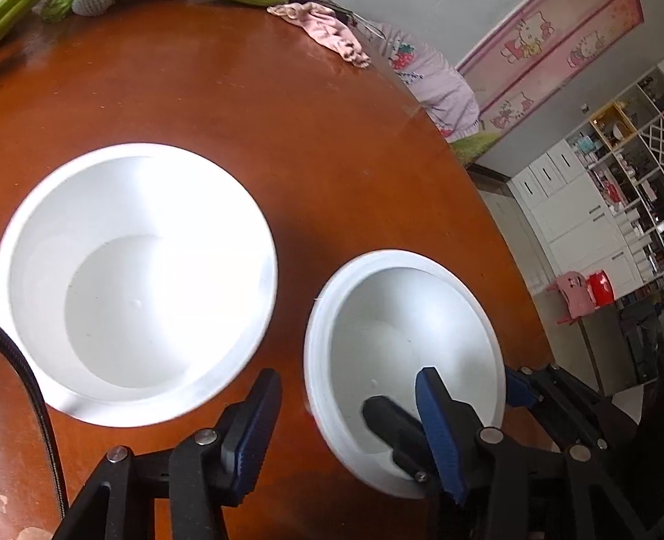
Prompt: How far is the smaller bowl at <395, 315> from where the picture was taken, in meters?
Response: The camera is 0.160 meters from the smaller bowl at <395, 315>.

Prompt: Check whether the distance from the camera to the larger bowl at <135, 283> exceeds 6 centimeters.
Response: yes

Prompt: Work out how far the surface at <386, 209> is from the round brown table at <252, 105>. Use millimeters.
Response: Just about 149 millimeters.

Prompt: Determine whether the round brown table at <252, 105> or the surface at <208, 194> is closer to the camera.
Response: That would be the surface at <208, 194>.

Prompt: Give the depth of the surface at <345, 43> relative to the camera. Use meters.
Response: The camera is 0.381 meters from the surface at <345, 43>.

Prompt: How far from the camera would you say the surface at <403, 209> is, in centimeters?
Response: 26.7 centimeters or so.

